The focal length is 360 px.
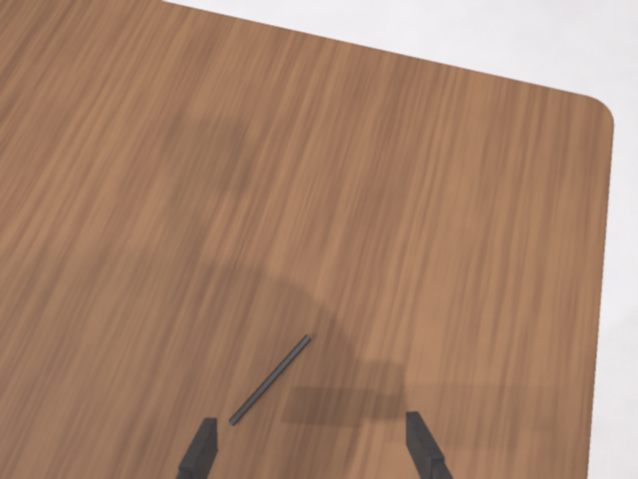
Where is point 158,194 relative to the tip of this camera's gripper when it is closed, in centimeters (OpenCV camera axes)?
(-8.0, -9.4, 5.1)

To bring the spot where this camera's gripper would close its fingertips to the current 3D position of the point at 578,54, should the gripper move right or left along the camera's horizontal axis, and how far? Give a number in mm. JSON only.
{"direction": "right", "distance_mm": 151}

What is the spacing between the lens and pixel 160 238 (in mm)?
175

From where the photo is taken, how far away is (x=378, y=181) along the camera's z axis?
0.598ft

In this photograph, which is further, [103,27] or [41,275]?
[103,27]

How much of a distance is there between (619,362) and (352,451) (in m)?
0.12

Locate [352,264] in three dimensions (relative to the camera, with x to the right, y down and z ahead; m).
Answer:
(0.016, 0.012, 0.170)

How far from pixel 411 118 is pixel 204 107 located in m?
0.11

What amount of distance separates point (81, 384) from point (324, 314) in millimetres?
112

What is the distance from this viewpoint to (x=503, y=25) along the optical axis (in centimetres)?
21.0

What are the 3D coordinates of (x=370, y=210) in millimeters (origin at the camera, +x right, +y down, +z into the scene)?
(26, -15, 178)

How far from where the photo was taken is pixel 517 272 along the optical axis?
0.17m

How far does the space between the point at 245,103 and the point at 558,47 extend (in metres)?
0.18

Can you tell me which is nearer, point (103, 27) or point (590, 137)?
point (590, 137)

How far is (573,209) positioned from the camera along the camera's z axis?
0.18 meters

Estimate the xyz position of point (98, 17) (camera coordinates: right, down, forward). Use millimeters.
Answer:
(-133, -134, 214)

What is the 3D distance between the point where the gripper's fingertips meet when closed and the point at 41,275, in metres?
0.15

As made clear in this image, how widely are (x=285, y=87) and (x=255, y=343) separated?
0.14m

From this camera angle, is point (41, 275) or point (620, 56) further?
point (620, 56)

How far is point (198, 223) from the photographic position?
0.18 metres

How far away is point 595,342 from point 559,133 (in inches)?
4.19

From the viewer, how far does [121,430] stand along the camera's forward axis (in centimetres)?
15.2

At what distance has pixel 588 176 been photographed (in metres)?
0.18

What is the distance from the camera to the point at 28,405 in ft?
0.51
